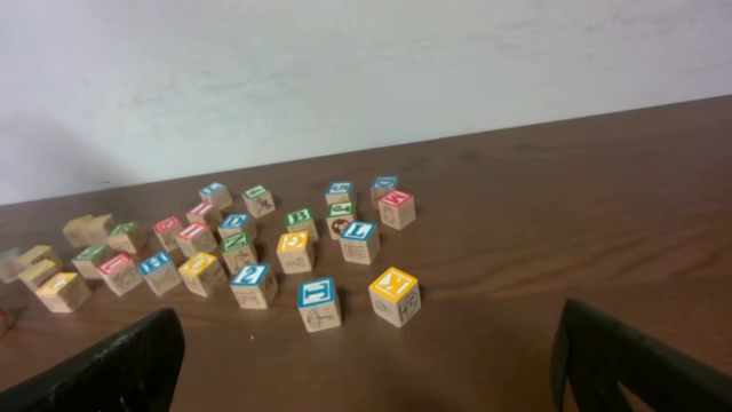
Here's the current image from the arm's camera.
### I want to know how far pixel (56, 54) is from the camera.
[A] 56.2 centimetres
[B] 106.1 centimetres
[A]

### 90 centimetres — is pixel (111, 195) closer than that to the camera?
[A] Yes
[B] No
[A]

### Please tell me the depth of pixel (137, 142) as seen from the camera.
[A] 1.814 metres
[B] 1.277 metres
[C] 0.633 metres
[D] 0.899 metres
[C]

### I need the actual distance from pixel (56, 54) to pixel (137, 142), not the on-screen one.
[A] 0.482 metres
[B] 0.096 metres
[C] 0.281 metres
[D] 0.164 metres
[D]

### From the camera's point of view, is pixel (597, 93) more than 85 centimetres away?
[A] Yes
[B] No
[B]

